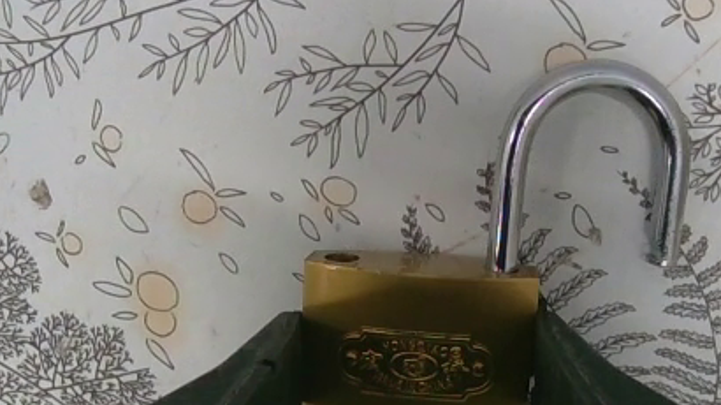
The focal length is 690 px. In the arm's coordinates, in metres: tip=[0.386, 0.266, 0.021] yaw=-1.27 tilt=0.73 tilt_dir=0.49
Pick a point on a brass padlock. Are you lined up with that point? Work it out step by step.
Brass padlock: at (419, 338)
Spot straight below the gripper: (419, 329)
Offset right in the image ≈ 0.003 m
Offset up in the image ≈ 0.002 m
Image right, in the arm's axes = (cos(yaw), sin(yaw)) = (cos(-1.27), sin(-1.27)) = (0.296, -0.955)
Image up, in the arm's axes = (-sin(yaw), cos(yaw)) = (0.955, 0.296)
Move = offset right × image right + offset up × image up = 0.003 × (0.296, -0.955) + 0.002 × (0.955, 0.296) = (0.003, -0.002) m
Goal = tip + move = (0.386, 0.266) + (0.003, -0.002) = (0.389, 0.264) m
Length of the move = √(0.003² + (-0.002)²) = 0.004 m
Lined up (within 0.02 m)? 0.004 < 0.02, so yes
